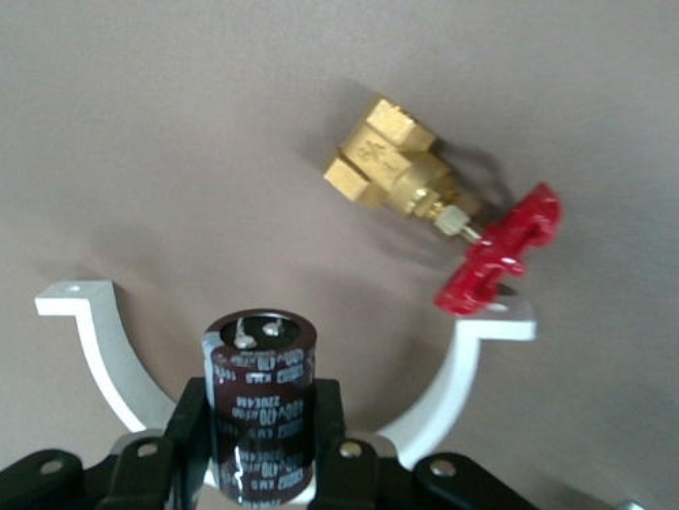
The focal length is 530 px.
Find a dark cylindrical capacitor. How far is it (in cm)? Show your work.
Pixel: (258, 351)
Opposite edges: (259, 310), (259, 507)
Apparent size = 507 − 310 = 197 px
Real size ≈ 5.3 cm
Depth = focal length × real size / apparent size = 530 × 5.3 / 197 = 14.3 cm
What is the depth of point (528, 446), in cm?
21.9
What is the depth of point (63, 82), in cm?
21.8
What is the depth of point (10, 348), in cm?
26.3
